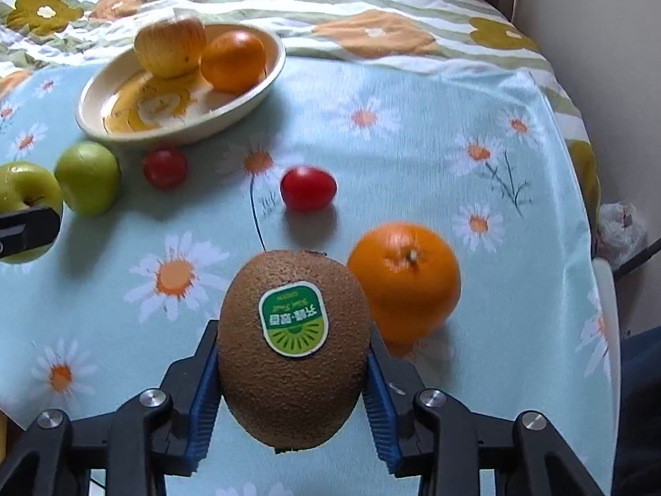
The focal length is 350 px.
- Width of the brown kiwi greater than 2.1 cm? Answer yes or no.
= Yes.
